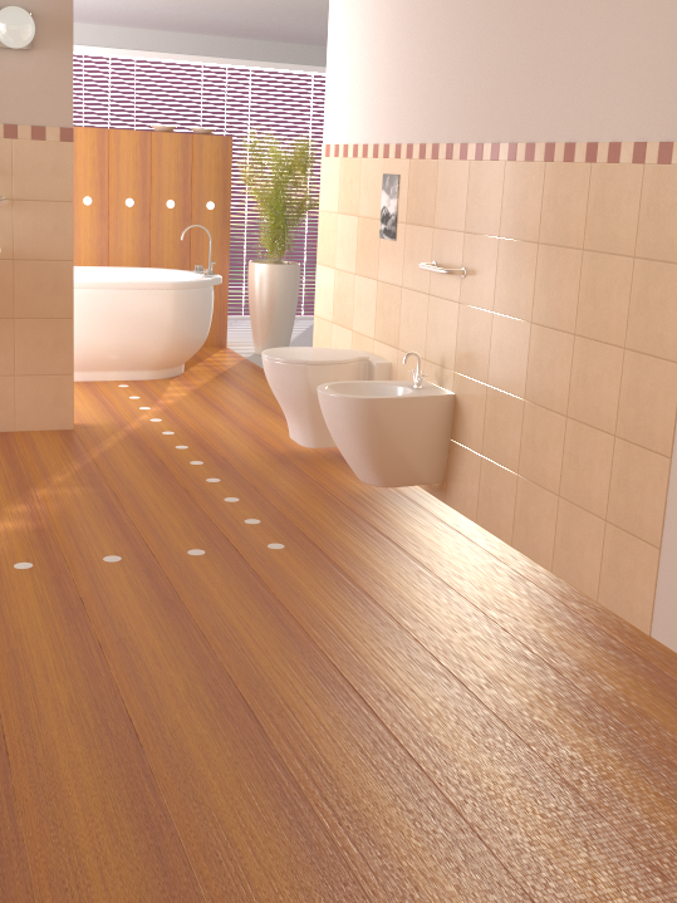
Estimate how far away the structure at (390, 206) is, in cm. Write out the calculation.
Endpoints: (391, 174), (387, 238)
True size: about 28.2 cm
Size in pixels = sqrt((391 - 387)^2 + (238 - 174)^2) = 64 px
Focal length: about 1110 px
Distance = focal length * true size / size in pixels = 1110 * 28.2 / 64 = 489.1 cm
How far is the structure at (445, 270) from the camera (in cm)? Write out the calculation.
Endpoints: (418, 263), (466, 273)
True size: about 19.0 cm
Size in pixels = sqrt((466 - 418)^2 + (273 - 263)^2) = 49 px
Distance = focal length * true size / size in pixels = 1110 * 19.0 / 49 = 430.4 cm
